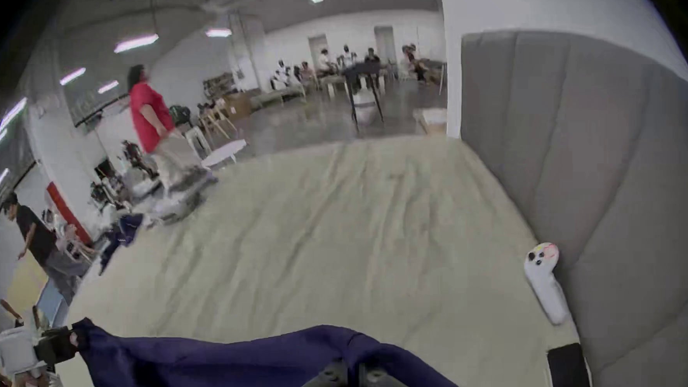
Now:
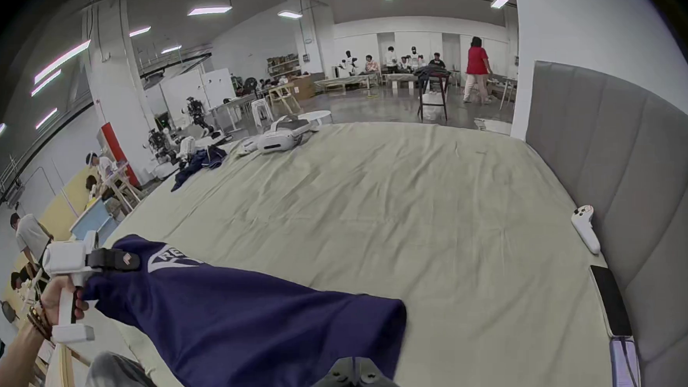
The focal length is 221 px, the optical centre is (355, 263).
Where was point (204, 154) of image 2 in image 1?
[118, 228]
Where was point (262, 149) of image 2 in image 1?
[161, 220]
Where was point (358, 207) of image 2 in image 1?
[224, 321]
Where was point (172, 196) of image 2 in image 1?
[100, 280]
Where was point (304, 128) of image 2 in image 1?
[201, 183]
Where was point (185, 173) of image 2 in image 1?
[107, 251]
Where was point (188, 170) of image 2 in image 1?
[109, 248]
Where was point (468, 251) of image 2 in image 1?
out of view
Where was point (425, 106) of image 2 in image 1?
[357, 107]
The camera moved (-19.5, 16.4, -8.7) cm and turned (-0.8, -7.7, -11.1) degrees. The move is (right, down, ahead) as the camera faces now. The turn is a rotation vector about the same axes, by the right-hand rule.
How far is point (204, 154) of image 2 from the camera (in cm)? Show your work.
Same point in image 1: (118, 228)
Lens distortion: too large to triangulate
Estimated depth ≈ 84.8 cm
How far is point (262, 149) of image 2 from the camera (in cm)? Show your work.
Same point in image 1: (161, 220)
Lens distortion: too large to triangulate
Estimated depth ≈ 74.6 cm
